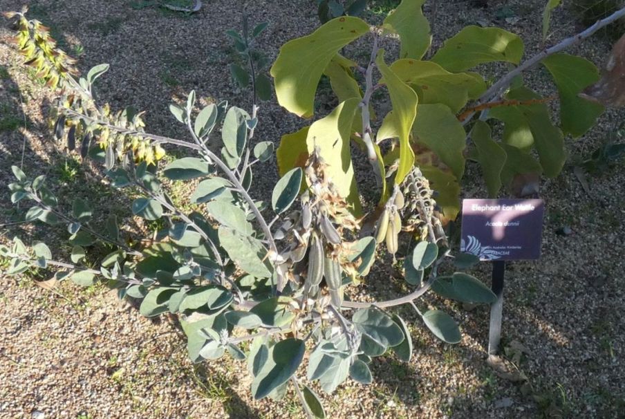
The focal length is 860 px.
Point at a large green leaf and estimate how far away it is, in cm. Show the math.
Pixel: (400, 113)
Edge pixels: (382, 50), (408, 171)
Size in the image = sqrt((408 - 382)^2 + (171 - 50)^2) = 124 px
Physical size ≈ 17.3 cm
Distance = focal length * physical size / size in the image = 860 * 17.3 / 124 = 120.0 cm
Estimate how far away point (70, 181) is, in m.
1.614
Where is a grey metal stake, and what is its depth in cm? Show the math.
Pixel: (496, 307)
Edge pixels: (493, 354), (500, 261)
Size in the image = sqrt((500 - 493)^2 + (354 - 261)^2) = 93 px
Physical size ≈ 15.0 cm
Distance = focal length * physical size / size in the image = 860 * 15.0 / 93 = 138.7 cm
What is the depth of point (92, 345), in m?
1.384
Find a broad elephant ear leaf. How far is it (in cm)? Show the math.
Pixel: (311, 62)
Edge pixels: (278, 102), (348, 16)
Size in the image = sqrt((348 - 278)^2 + (102 - 16)^2) = 111 px
Physical size ≈ 16.9 cm
Distance = focal length * physical size / size in the image = 860 * 16.9 / 111 = 130.9 cm
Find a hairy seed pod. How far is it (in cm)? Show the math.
Pixel: (315, 261)
Edge pixels: (314, 285), (316, 234)
Size in the image = sqrt((316 - 314)^2 + (285 - 234)^2) = 51 px
Physical size ≈ 5.9 cm
Distance = focal length * physical size / size in the image = 860 * 5.9 / 51 = 99.5 cm
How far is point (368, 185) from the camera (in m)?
1.651
